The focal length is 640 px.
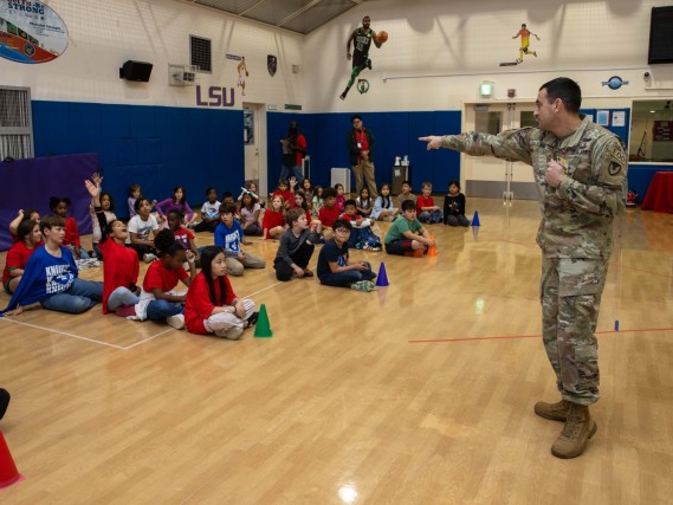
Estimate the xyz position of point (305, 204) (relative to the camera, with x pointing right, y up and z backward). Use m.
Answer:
(-0.63, 0.99, -13.04)

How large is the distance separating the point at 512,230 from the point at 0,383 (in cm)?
1030

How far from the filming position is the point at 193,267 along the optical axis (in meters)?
7.44

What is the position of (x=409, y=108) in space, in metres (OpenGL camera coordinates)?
(2.25, 4.44, -19.72)

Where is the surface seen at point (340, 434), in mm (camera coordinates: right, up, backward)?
(23, -1188, -4169)

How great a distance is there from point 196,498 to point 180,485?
0.58 ft

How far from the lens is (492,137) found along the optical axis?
14.2 feet

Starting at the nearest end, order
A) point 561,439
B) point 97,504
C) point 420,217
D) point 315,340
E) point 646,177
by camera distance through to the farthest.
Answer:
1. point 97,504
2. point 561,439
3. point 315,340
4. point 420,217
5. point 646,177

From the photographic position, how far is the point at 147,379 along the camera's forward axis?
5.15m

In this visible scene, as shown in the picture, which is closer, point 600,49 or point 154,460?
point 154,460

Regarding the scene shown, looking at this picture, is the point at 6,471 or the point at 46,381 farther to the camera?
the point at 46,381

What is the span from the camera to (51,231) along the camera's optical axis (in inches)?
273

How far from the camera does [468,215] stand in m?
15.3

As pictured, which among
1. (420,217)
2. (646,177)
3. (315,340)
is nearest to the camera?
(315,340)

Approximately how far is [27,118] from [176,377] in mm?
9083

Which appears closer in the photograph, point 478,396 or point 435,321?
point 478,396

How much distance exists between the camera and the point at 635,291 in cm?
807

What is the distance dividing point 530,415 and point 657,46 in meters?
14.9

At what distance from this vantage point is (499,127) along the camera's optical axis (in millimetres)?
18715

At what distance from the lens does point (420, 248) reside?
1027cm

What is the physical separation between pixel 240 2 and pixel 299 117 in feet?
14.9

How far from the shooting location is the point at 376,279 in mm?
8459

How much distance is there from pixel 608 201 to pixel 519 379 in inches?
78.3
